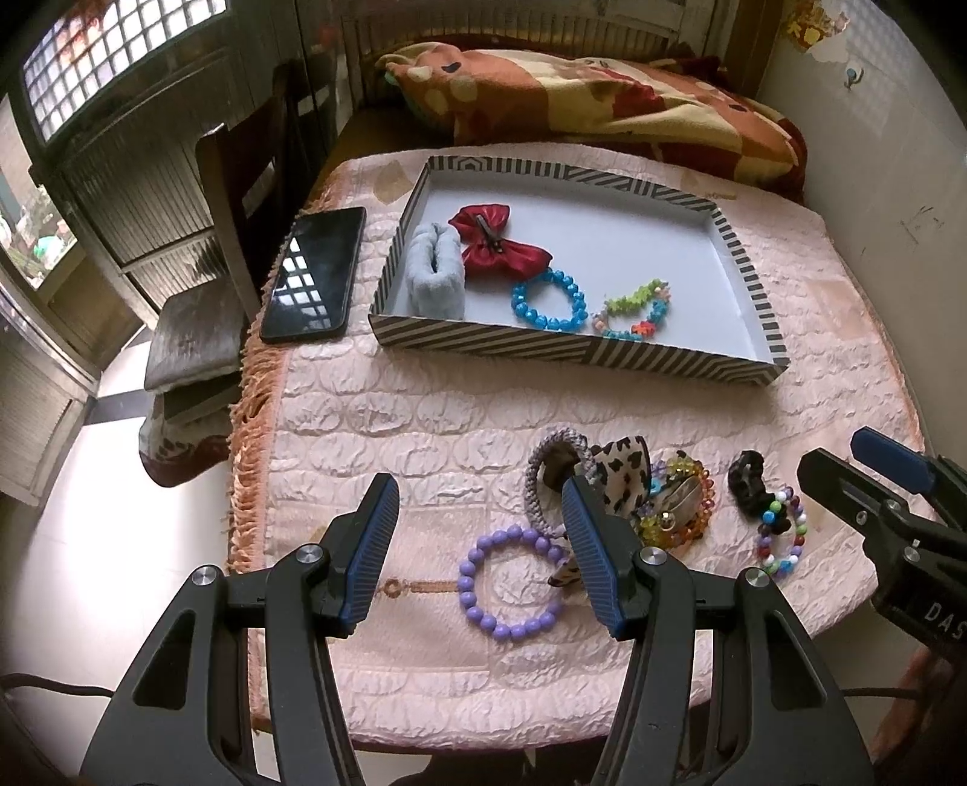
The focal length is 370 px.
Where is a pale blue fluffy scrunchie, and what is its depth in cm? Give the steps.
Position in the image: (434, 266)
Edge pixels: (405, 271), (464, 271)
Apparent size = 464 - 405 = 59 px
Physical size ≈ 3.8 cm
Distance from the camera = focal length · physical size / apparent size = 370 · 3.8 / 59 = 23.8 cm
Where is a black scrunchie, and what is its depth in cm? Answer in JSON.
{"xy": [747, 487], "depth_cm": 20.5}
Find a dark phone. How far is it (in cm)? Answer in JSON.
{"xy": [307, 306], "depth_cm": 26.7}
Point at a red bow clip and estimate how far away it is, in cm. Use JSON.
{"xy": [488, 252], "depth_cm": 28.1}
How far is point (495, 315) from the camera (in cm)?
27.2
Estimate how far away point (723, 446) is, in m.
0.230
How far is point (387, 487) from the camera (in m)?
0.111
